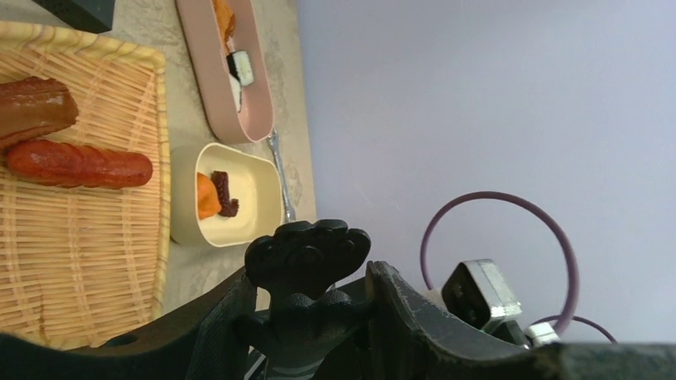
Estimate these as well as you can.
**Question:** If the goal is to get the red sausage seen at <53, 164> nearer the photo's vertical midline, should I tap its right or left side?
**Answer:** left

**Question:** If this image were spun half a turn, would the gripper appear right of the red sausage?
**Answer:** no

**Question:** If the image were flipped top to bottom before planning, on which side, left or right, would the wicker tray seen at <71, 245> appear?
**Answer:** left

